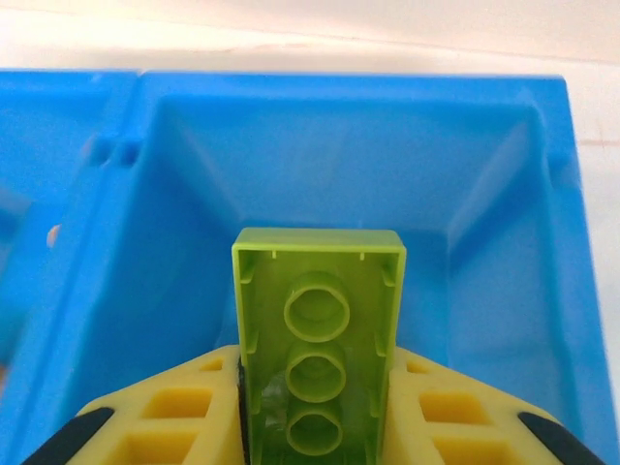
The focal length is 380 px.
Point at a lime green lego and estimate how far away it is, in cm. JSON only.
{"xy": [319, 321], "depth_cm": 7.9}
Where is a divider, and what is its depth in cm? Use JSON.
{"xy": [121, 149], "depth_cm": 13.5}
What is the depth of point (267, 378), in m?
0.083
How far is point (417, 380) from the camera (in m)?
0.074
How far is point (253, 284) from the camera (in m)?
0.077
